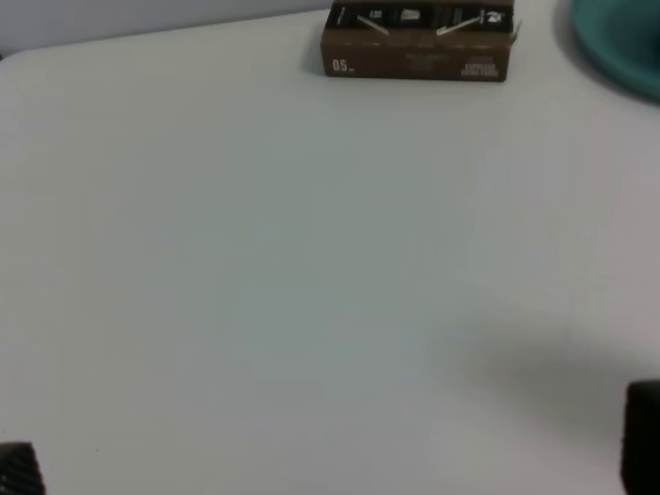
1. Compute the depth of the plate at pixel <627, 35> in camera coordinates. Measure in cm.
59.2 cm
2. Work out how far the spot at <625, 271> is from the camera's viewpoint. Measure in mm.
449 mm
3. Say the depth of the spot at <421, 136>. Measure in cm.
54.8 cm
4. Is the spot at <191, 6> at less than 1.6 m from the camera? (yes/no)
yes
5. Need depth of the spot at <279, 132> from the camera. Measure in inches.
22.5 in
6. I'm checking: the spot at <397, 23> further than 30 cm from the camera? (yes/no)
yes
